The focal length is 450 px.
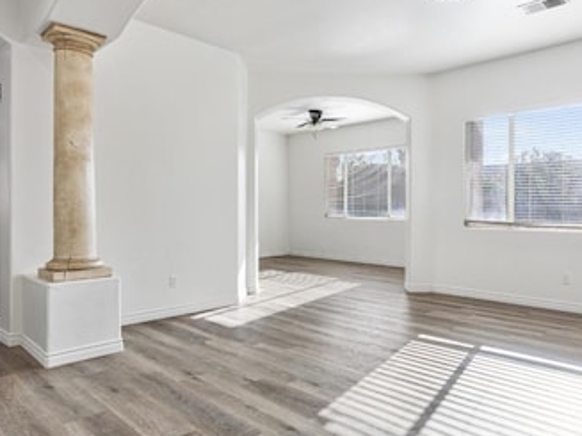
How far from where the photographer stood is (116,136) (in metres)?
4.29

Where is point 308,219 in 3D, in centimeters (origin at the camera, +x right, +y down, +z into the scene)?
(46, 4, 989)

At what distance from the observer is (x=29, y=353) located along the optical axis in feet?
12.1

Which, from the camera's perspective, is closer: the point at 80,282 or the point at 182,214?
the point at 80,282

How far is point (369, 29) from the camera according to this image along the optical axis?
4.26m

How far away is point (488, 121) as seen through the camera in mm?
5252

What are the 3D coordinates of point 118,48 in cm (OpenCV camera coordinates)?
(-152, -154, 429)

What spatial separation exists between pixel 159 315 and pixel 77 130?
1.92m

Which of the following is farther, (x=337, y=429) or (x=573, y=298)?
(x=573, y=298)

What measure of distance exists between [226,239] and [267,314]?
95cm

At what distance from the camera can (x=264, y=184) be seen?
988cm

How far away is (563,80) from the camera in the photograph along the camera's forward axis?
4478 millimetres

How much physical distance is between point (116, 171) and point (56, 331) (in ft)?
4.99

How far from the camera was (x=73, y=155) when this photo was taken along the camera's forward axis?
3.62m

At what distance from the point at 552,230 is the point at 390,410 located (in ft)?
10.9

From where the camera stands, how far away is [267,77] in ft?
19.4

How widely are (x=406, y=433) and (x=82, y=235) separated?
9.04ft

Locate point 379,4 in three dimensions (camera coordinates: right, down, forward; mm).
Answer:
(776, -1813, 3713)

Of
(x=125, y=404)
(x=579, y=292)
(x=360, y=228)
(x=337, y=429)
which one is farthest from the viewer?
(x=360, y=228)

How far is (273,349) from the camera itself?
3.58m

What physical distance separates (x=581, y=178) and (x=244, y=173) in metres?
3.88

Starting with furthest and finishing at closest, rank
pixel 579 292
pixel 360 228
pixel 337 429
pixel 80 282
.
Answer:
pixel 360 228 → pixel 579 292 → pixel 80 282 → pixel 337 429
